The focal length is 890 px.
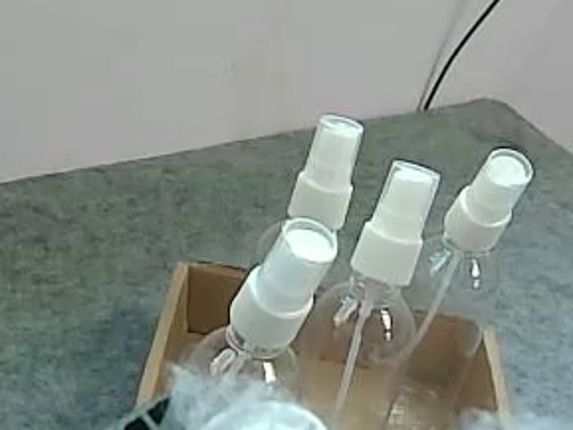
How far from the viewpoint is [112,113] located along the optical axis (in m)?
0.55

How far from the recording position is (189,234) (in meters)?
0.52

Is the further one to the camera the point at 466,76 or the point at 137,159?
the point at 466,76

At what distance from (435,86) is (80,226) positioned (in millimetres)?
338

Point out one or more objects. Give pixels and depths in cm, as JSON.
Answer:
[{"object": "box", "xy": [167, 339], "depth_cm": 38.4}]

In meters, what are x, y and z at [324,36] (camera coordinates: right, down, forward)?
(0.025, -0.121, 0.621)

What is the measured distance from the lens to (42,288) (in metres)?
0.45

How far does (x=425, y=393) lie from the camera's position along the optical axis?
0.44 m

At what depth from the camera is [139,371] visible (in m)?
0.42

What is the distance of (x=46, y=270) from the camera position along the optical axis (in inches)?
18.29

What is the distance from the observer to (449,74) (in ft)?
2.38

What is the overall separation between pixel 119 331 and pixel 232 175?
0.18 meters

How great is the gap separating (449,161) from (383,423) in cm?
29.6

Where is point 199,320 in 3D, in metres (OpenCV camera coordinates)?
(-0.043, 0.052, 0.436)

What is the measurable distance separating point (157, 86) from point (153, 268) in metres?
0.13

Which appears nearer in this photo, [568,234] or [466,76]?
[568,234]

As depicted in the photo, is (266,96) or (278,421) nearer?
(278,421)

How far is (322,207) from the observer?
13.74 inches
